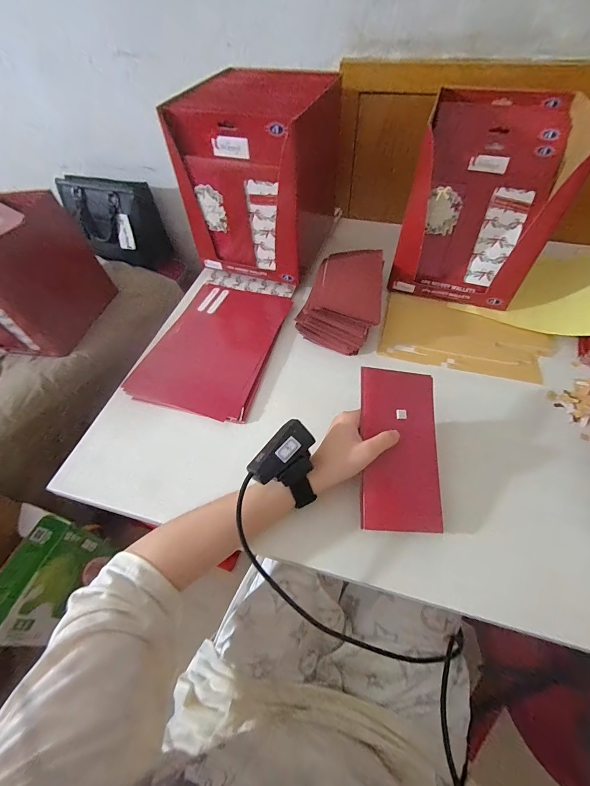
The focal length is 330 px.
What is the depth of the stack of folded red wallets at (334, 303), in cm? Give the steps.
Endpoints: (349, 251), (349, 356)
Actual size: about 17.4 cm
Apparent size = 356 - 251 = 105 px
Depth = focal length * actual size / apparent size = 330 * 17.4 / 105 = 54.7 cm
